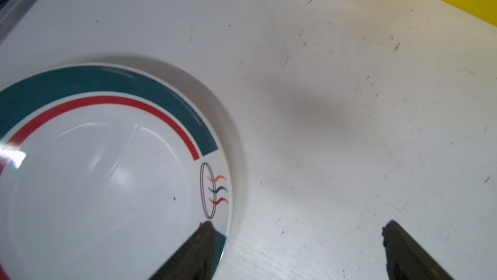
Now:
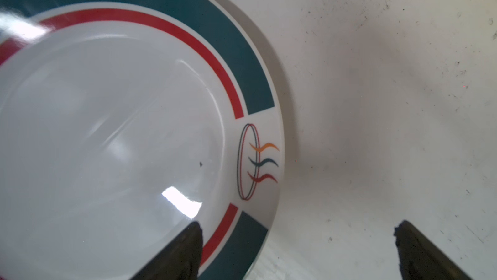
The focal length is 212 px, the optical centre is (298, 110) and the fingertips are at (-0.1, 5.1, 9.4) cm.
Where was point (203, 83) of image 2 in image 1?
[161, 139]
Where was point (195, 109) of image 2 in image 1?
[161, 158]
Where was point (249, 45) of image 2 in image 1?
[191, 105]
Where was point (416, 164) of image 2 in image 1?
[343, 164]
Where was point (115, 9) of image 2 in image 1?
[73, 100]
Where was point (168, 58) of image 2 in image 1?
[131, 124]
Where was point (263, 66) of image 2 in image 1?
[204, 120]
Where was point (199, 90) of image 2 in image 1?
[159, 143]
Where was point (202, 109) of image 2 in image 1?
[167, 158]
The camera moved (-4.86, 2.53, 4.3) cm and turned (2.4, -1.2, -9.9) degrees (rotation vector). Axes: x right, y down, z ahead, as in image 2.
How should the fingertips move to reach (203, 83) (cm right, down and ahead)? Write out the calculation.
In image 1: (161, 139)
Lens distortion: small, but non-square pixels can throw off triangulation
Estimated depth: about 12.7 cm
Right of the camera = (x - centre x) * depth / focal length = (203 - 298) * 12.7 / 212 = -5.7 cm
Down from the camera = (y - centre y) * depth / focal length = (83 - 110) * 12.7 / 212 = -1.6 cm
Offset = (right, down, depth) - fingertips = (-5.7, -1.6, 12.7) - (-0.1, 5.1, 9.4) = (-5.6, -6.7, 3.3) cm
Would closing now pinch that exact spot? no
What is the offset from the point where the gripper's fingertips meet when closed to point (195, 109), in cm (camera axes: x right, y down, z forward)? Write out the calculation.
In image 1: (161, 158)
Lens distortion: small
Corrected for the turn = (161, 158) rotated by (-2.4, 1.2, 9.9) degrees = (159, 143)
Disparity in x = 159 - 195 = -36 px
Pixels from centre = 159 - 298 = -139 px
Depth = (focal length * move right - pixels from centre * move ahead) / disparity = (212 * (-4.86) - (-139) * 4.3) / (-36) = (-1030.32 - (-597.7)) / (-36) = -432.62 / (-36) = 12.0 cm
Right of the camera = (x - centre x) * depth / focal length = (195 - 298) * 12.0 / 212 = -5.8 cm
Down from the camera = (y - centre y) * depth / focal length = (109 - 110) * 12.0 / 212 = -0.1 cm
Offset = (right, down, depth) - fingertips = (-5.8, -0.1, 12.0) - (-0.1, 5.1, 9.4) = (-5.7, -5.2, 2.6) cm
Would closing now pinch that exact spot? no
